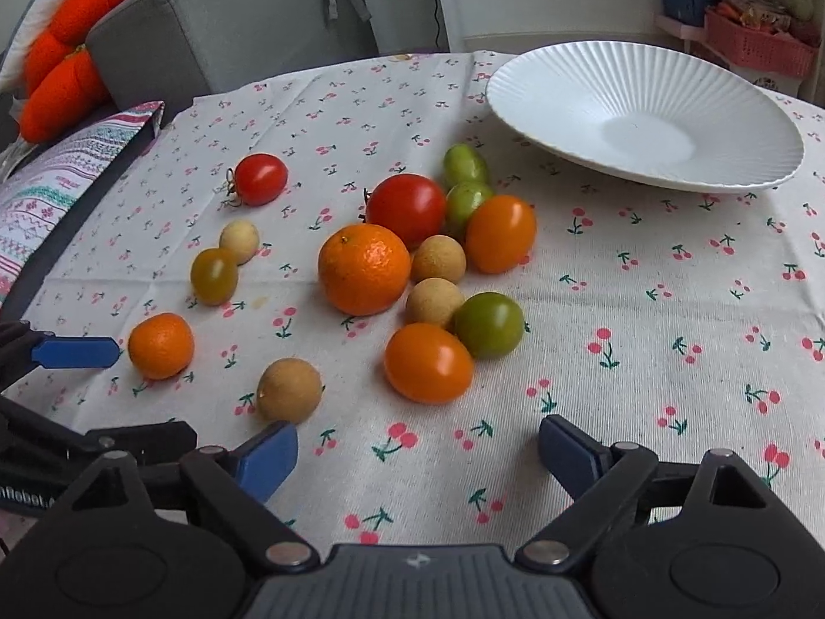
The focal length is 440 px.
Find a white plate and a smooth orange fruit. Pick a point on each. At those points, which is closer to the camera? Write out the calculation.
White plate: pixel (647, 114), depth ~ 26.1 cm
Smooth orange fruit: pixel (362, 263), depth ~ 18.1 cm
Comparison: 18.1 < 26.1
Closer to the camera: smooth orange fruit
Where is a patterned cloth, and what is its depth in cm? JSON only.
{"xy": [69, 167], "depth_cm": 36.5}
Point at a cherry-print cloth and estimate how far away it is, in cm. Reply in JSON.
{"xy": [689, 324], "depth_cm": 16.5}
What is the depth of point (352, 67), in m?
0.42
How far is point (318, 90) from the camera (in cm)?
39.4
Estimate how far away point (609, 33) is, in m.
1.03
